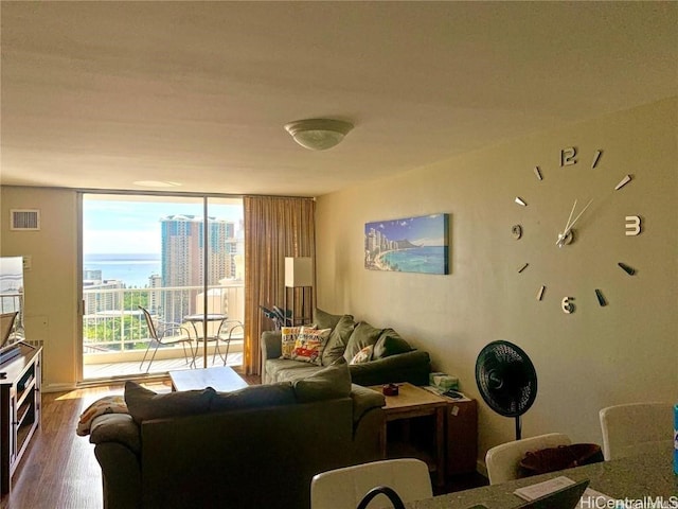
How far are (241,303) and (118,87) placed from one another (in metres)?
5.44

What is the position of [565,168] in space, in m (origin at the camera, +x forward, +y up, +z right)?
(2.85, 0.50, 1.30)

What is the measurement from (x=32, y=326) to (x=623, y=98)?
5.92m

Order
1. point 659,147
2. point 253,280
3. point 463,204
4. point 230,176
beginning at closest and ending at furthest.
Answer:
1. point 659,147
2. point 463,204
3. point 230,176
4. point 253,280

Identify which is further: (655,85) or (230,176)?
(230,176)

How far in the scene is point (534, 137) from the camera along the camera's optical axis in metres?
3.06

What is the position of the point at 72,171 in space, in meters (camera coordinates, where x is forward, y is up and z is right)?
(4.35, 0.73, -2.35)

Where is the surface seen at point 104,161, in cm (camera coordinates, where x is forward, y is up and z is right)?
(390, 73, -185)

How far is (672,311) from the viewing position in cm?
229

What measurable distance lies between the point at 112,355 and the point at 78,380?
1.21m

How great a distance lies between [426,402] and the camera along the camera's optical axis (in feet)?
11.2

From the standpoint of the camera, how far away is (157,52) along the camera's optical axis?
1767mm

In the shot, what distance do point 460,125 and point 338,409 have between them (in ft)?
5.80

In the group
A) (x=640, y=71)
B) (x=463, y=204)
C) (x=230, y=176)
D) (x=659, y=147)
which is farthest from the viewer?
(x=230, y=176)

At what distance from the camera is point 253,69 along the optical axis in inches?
76.4

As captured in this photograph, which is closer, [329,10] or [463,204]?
[329,10]

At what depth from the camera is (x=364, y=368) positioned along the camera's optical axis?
12.4 feet

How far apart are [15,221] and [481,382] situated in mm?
5157

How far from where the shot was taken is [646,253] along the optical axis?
2.40m

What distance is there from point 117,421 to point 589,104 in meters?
2.81

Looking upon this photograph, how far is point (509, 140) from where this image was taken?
323cm

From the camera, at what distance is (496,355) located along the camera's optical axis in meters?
2.57

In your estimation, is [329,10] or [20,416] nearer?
[329,10]
